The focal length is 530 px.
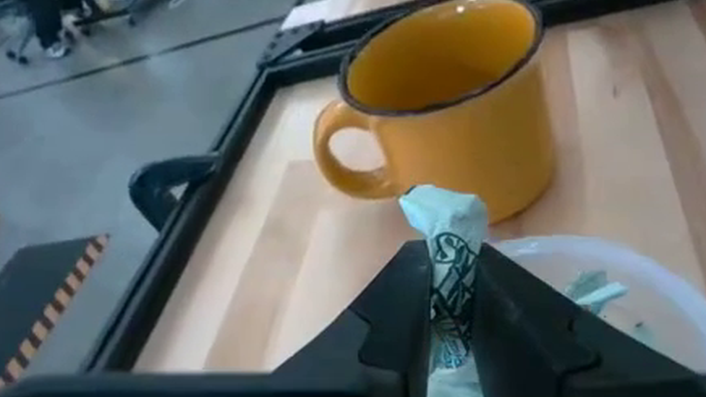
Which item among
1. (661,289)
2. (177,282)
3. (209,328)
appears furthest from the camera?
(177,282)

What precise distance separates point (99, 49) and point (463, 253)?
168.34 inches

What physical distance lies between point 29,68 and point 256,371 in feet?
15.15

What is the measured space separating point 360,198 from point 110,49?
3933 mm

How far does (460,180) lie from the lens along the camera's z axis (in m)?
0.27

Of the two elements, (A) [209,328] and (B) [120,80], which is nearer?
(A) [209,328]

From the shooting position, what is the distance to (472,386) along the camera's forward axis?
11.0 cm

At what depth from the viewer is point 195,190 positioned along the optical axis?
0.42 meters

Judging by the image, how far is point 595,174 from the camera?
28.9cm

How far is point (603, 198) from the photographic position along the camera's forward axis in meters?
0.28

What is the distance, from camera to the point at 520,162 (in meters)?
0.27

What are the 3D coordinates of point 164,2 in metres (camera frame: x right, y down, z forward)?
(-1.416, -1.485, 4.025)

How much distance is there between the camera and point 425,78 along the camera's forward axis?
0.32m

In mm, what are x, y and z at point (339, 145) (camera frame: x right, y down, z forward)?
(-10, -41, 405)

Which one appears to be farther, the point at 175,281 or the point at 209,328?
the point at 175,281

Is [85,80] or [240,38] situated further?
[85,80]

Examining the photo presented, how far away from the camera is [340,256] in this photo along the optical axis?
32.8cm

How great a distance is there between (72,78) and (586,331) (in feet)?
13.42

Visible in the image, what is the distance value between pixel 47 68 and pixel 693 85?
14.673 ft

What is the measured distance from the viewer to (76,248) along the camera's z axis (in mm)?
2090

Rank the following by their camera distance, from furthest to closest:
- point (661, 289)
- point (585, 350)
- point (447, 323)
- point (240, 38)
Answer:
point (240, 38) → point (661, 289) → point (447, 323) → point (585, 350)

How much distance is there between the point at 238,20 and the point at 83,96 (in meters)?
1.06

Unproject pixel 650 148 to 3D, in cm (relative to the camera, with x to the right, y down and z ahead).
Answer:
(17.1, -2.9, 28.5)
